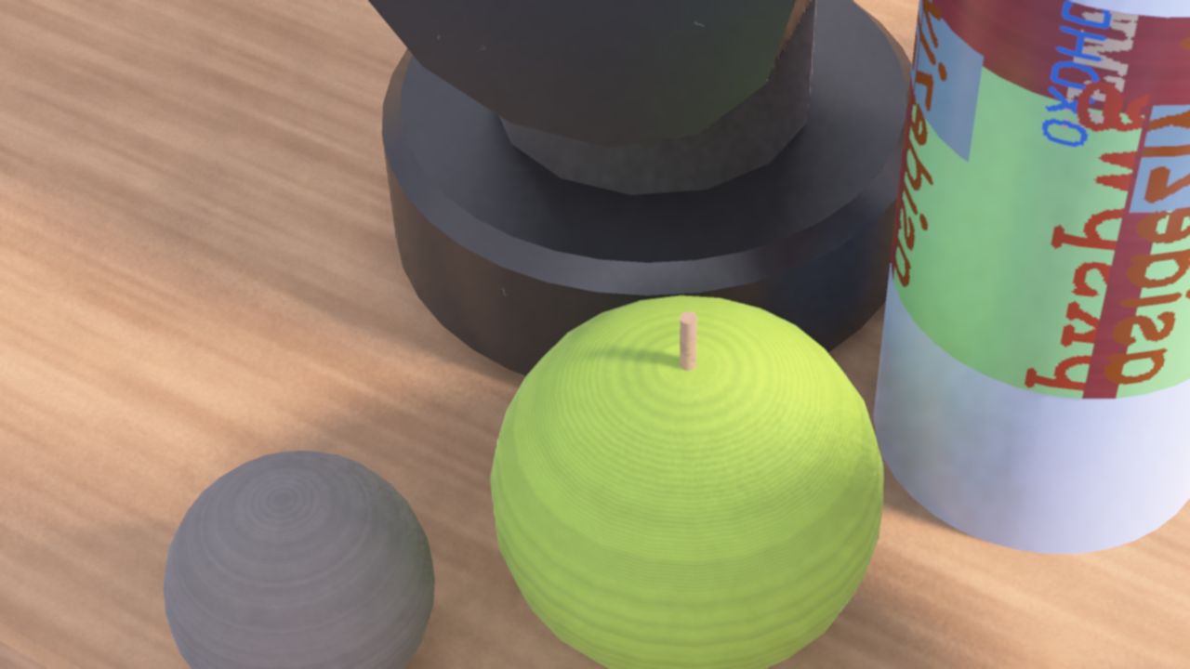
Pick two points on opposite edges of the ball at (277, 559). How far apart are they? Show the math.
Real size ≈ 4.1 cm
Edges: (166, 559), (431, 559)
Size in pixels = 431 - 166 = 265 px
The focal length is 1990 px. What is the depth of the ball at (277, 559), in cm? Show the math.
Distance = focal length × real size / size in pixels = 1990 × 4.1 / 265 = 30.8 cm
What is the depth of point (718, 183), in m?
0.362
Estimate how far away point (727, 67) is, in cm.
31.4
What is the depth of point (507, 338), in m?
0.368
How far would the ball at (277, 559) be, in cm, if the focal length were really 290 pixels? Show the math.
Distance = focal length × real size / size in pixels = 290 × 4.1 / 265 = 4.5 cm
